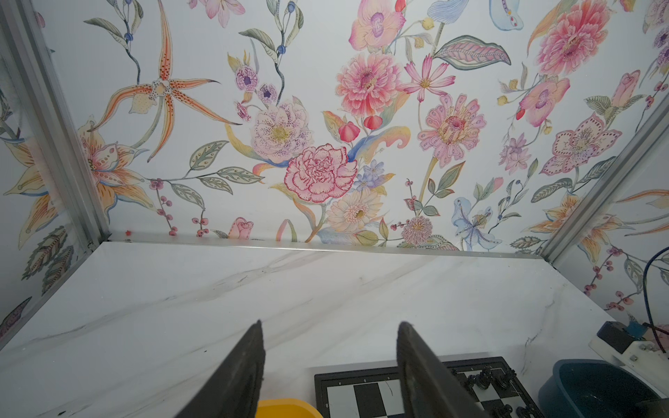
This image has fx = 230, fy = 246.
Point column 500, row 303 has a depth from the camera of 51.6 cm.
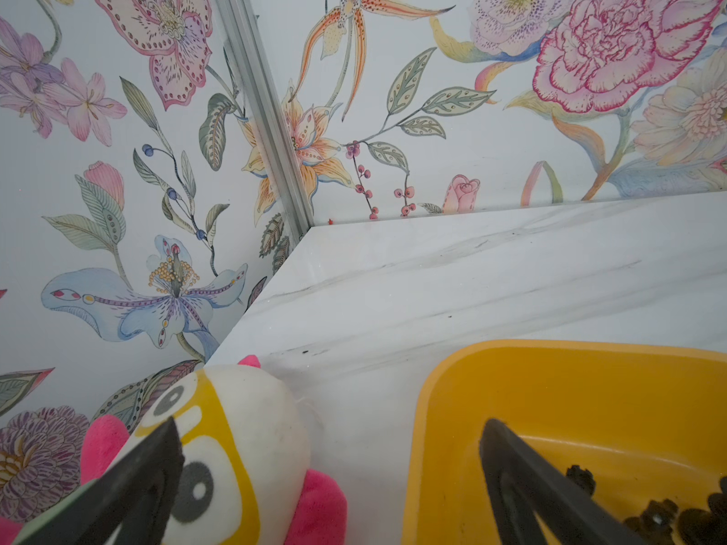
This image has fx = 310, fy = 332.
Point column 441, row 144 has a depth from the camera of 46.2 cm.
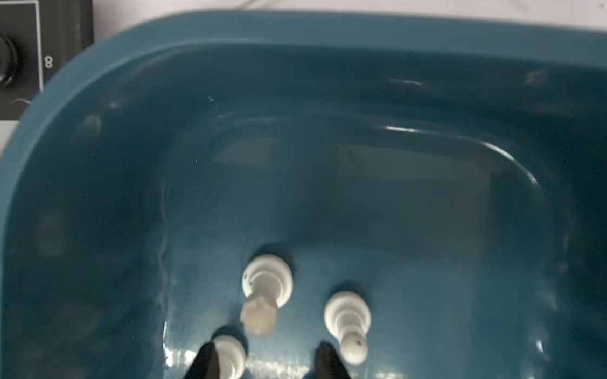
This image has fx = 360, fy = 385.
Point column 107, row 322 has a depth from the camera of 11.0 cm.
